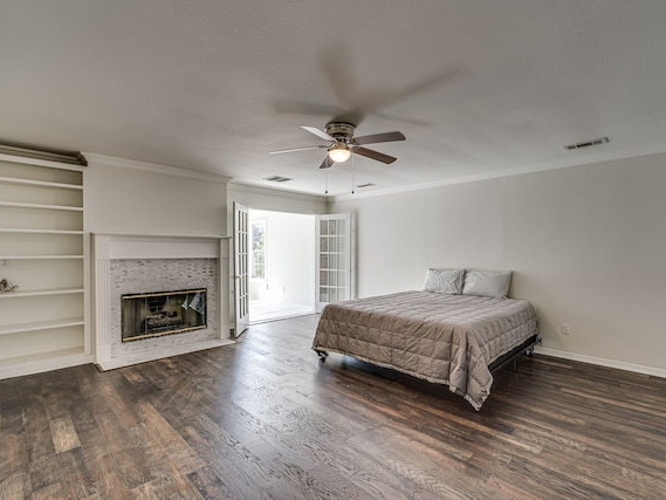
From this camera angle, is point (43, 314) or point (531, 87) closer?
point (531, 87)

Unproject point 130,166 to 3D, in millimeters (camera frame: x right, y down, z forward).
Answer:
(-2574, -1058, 4463)

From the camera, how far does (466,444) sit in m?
2.40

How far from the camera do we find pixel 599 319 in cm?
408

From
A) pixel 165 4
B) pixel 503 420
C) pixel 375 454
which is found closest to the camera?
pixel 165 4

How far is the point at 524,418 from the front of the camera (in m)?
2.77

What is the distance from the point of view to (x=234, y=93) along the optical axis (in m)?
2.52

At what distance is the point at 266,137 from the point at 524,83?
2.29 meters

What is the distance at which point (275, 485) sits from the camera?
79.2 inches

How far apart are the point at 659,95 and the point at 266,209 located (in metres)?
5.43

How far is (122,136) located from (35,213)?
5.51 ft

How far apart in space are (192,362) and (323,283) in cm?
349

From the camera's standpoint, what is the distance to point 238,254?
553 centimetres

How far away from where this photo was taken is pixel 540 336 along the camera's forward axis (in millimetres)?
4520

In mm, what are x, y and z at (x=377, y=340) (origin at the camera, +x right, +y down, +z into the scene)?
(471, 946, 3617)

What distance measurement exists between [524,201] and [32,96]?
532cm

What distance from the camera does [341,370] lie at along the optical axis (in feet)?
12.8

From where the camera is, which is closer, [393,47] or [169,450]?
[393,47]

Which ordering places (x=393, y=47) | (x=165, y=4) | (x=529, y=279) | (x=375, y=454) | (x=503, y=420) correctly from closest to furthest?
(x=165, y=4), (x=393, y=47), (x=375, y=454), (x=503, y=420), (x=529, y=279)

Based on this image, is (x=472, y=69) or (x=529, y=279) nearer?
(x=472, y=69)

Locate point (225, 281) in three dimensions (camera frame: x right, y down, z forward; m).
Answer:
(-1.66, 0.49, 5.38)

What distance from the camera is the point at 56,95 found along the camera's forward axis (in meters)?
2.59

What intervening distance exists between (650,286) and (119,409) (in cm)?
546
